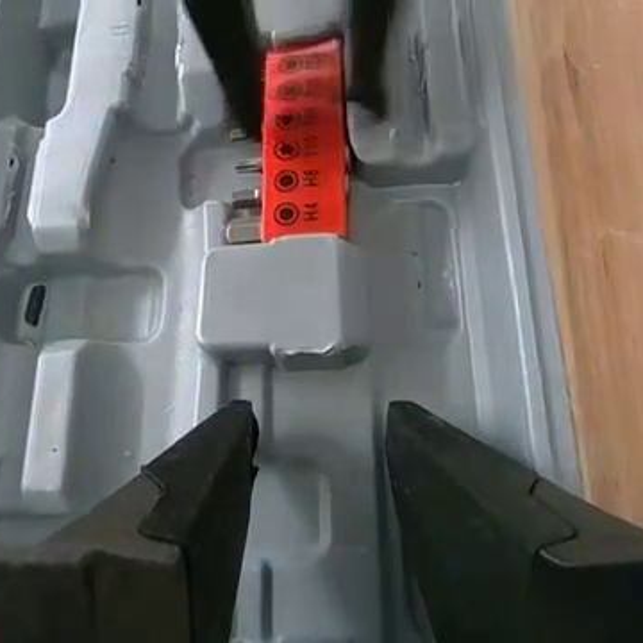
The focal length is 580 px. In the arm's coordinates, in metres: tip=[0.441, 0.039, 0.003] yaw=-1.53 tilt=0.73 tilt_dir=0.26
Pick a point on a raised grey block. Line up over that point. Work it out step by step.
Raised grey block: pixel (279, 293)
Where the gripper would land: (319, 428)
Error right in the image ≈ -0.004 m
Error up in the image ≈ 0.022 m
Image right, in the arm's axes = (cos(yaw), sin(yaw)) = (cos(-1.53), sin(-1.53)) = (0.041, -0.999)
Image up, in the arm's axes = (-sin(yaw), cos(yaw)) = (0.999, 0.041)
Move = error right × image right + error up × image up = -0.004 × (0.041, -0.999) + 0.022 × (0.999, 0.041) = (0.022, 0.005) m
New position = tip + move = (0.441, 0.039) + (0.022, 0.005) = (0.463, 0.044) m
Distance to move = √(0.022² + 0.005²) = 0.023 m
Lined up already (within 0.02 m)? 0.023 ≥ 0.02, so no
